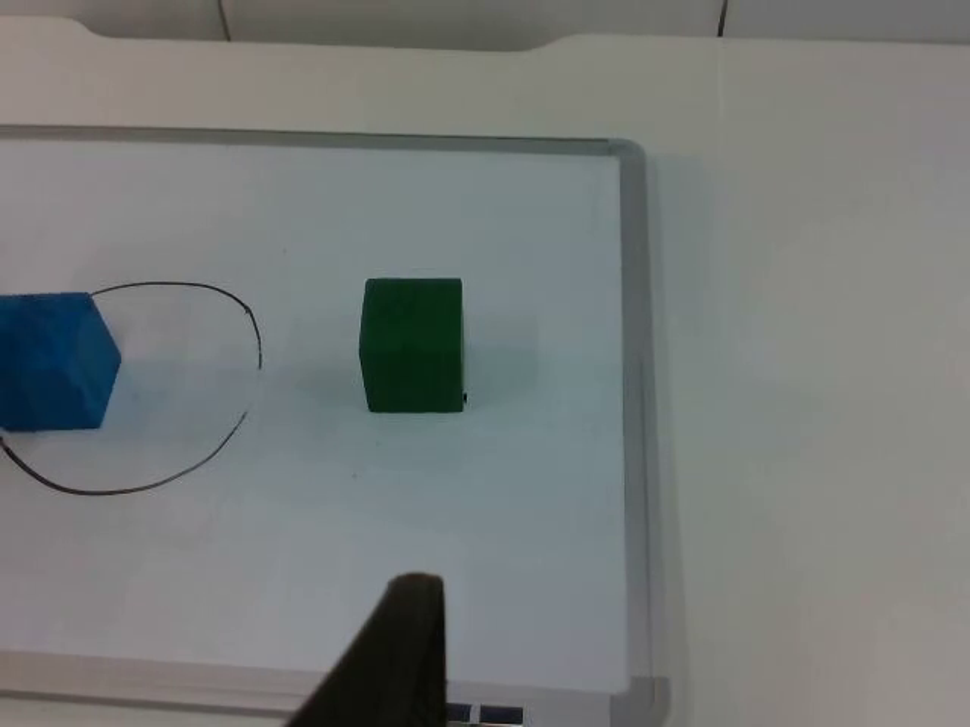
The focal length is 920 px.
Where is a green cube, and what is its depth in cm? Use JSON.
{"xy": [414, 343], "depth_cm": 43.1}
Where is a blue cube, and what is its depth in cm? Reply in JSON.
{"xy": [56, 361], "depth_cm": 43.1}
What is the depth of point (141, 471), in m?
0.453
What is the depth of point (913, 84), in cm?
63.9
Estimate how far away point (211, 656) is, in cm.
39.1
